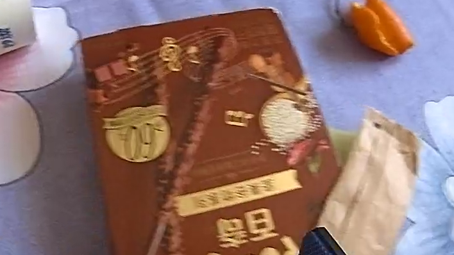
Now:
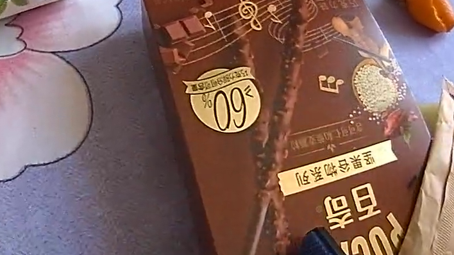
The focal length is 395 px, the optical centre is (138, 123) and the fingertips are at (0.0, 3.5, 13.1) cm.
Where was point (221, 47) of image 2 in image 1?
[140, 88]
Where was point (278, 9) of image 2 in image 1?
[198, 50]
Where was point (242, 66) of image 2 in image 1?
[155, 104]
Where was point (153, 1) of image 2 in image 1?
[88, 47]
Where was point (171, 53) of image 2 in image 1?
[96, 94]
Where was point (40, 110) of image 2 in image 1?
[1, 140]
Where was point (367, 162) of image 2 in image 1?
[267, 189]
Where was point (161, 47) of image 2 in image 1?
[89, 89]
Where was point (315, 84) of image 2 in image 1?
[223, 118]
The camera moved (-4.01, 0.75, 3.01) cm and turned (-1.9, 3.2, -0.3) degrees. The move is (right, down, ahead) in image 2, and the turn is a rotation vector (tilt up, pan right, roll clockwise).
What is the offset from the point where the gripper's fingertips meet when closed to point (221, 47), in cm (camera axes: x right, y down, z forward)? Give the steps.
In image 1: (140, 88)
Lens distortion: small
Without the rotation = (140, 88) rotated by (1.9, -3.2, 0.3) degrees = (118, 75)
Shift in x = 118 - 221 = -103 px
Pixels from centre = 118 - 138 = -20 px
Depth = (focal length · move right - pixels from centre · move ahead) / shift = (395 · (-4.01) - (-20) · 3.01) / (-103) = (-1583.95 - (-60.2)) / (-103) = -1523.75 / (-103) = 14.8 cm
Right of the camera = (x - centre x) · depth / focal length = (221 - 138) · 14.8 / 395 = 3.1 cm
Down from the camera = (y - centre y) · depth / focal length = (47 - 123) · 14.8 / 395 = -2.8 cm
Offset = (right, down, depth) - fingertips = (3.1, -2.8, 14.8) - (0.0, 3.5, 13.1) = (3.1, -6.3, 1.7) cm
Would closing now pinch that exact spot? no
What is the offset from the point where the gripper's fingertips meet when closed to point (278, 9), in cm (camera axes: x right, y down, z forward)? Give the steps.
In image 1: (198, 50)
Lens distortion: too large to triangulate
Depth ≈ 15.0 cm
Right of the camera ≈ 5.7 cm
Down from the camera ≈ -4.7 cm
Offset = (right, down, depth) - fingertips = (5.7, -4.7, 15.0) - (0.0, 3.5, 13.1) = (5.7, -8.2, 1.9) cm
Would closing now pinch that exact spot? no
